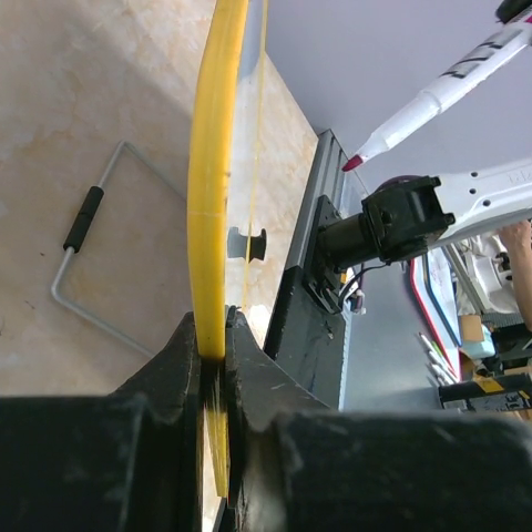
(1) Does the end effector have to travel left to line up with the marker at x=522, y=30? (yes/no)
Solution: no
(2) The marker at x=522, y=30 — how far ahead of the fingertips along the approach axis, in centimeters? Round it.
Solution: 6 centimeters
